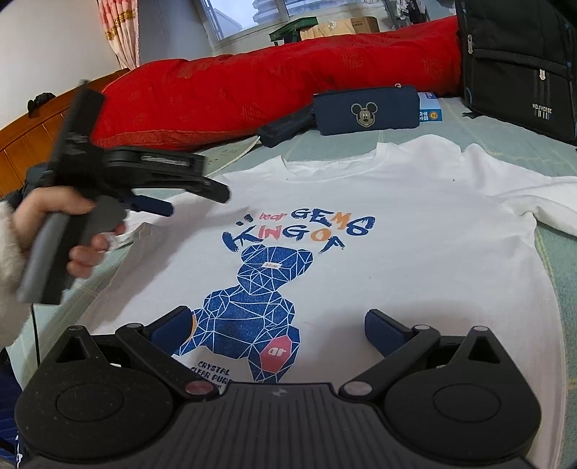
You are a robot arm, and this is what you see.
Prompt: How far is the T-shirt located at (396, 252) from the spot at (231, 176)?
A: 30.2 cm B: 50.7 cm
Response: A

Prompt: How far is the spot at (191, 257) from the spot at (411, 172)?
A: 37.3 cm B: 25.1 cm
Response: B

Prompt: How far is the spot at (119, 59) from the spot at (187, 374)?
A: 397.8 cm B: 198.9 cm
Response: B

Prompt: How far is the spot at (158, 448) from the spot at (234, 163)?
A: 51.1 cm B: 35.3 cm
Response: A

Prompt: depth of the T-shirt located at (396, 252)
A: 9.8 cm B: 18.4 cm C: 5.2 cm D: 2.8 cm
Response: B

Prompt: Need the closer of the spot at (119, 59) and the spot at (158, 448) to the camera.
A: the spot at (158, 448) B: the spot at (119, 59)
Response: A

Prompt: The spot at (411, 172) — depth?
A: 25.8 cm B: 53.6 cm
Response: A

